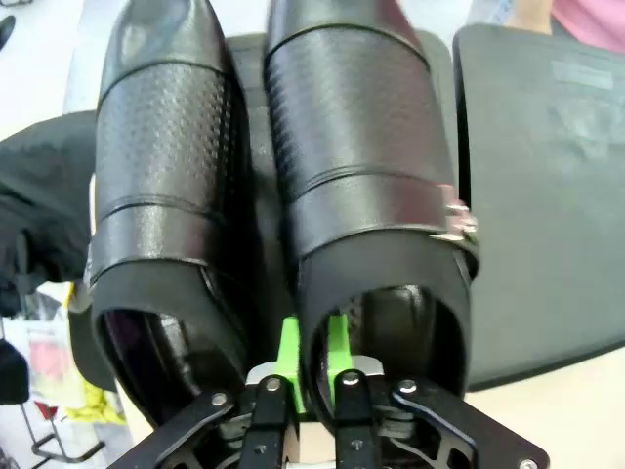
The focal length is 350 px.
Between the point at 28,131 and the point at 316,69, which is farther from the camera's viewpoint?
the point at 28,131

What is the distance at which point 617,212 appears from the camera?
198 mm

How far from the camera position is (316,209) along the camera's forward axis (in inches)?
4.39

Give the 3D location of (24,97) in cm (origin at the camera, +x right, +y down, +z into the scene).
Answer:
(-143.1, -70.8, 122.5)

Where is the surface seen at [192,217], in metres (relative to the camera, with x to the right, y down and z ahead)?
(-0.046, -0.009, 0.130)

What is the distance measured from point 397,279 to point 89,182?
570 mm

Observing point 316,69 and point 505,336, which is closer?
point 316,69

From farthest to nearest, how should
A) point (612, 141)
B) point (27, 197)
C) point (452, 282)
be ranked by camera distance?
point (27, 197)
point (612, 141)
point (452, 282)

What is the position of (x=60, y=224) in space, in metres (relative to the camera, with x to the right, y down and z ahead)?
(-0.482, -0.031, 0.552)

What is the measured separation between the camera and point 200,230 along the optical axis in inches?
5.13

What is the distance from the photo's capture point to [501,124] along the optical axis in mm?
188

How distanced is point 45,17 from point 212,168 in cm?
218.0

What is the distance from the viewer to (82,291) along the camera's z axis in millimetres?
782

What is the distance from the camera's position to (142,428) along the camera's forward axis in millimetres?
291

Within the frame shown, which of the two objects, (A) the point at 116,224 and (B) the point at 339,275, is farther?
(A) the point at 116,224

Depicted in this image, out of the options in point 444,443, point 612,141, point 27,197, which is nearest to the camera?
point 444,443

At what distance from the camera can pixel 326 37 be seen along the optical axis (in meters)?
0.121

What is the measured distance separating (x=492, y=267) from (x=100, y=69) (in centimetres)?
164.8

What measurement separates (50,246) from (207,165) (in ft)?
2.247

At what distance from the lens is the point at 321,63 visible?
12.0 centimetres

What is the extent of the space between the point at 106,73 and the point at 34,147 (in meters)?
0.477

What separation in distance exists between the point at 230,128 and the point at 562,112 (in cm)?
20.8

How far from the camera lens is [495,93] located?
184 mm
